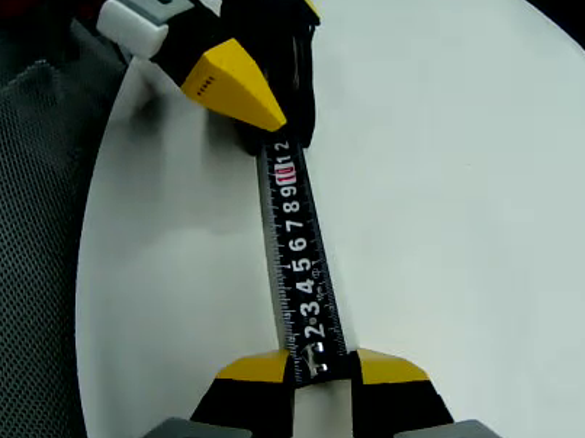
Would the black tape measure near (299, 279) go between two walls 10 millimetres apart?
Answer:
No.
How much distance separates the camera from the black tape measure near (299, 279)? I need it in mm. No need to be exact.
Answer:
129
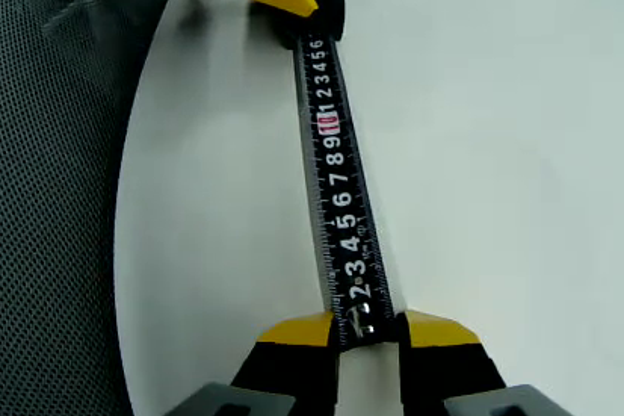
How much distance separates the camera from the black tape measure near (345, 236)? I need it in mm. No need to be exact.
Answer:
128
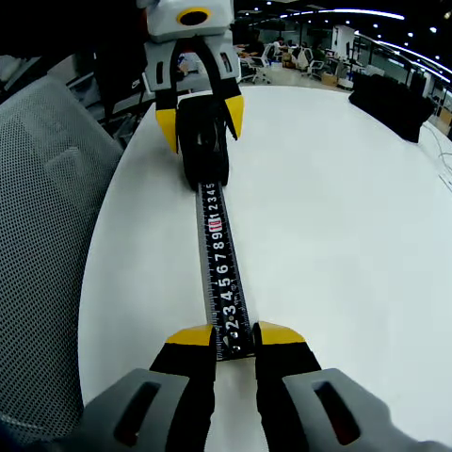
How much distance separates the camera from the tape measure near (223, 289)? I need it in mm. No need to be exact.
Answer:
130
